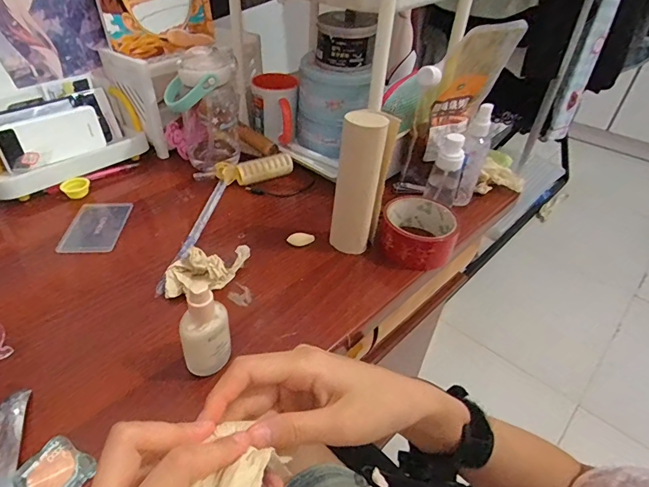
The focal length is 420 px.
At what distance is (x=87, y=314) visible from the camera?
427 millimetres

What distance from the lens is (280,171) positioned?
626 millimetres

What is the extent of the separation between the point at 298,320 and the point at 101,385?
194mm

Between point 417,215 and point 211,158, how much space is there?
0.326 meters

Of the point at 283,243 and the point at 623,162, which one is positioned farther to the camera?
the point at 623,162

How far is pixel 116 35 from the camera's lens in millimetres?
644

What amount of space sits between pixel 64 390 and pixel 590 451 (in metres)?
1.376

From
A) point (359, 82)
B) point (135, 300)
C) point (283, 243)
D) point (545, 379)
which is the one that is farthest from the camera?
point (545, 379)

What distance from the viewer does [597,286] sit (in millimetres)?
1603

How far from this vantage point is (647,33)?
1.344 m

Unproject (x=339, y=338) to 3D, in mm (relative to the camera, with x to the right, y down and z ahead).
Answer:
(14, 98, 433)

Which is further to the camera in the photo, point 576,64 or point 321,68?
point 576,64

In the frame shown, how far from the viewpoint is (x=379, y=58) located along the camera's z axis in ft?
1.634

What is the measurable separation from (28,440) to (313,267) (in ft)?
1.033

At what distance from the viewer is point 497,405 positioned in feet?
4.321

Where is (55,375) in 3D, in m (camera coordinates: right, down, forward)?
(-0.248, 0.122, 0.364)

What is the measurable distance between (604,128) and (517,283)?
127.7 centimetres

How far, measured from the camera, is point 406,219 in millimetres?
562

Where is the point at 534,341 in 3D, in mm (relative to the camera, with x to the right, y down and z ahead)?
(691, 325, 1452)

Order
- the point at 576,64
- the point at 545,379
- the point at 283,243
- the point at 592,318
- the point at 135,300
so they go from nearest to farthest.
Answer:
the point at 135,300
the point at 283,243
the point at 576,64
the point at 545,379
the point at 592,318

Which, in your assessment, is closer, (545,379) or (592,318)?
(545,379)

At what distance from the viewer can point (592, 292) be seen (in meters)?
1.584

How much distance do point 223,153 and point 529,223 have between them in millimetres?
1570
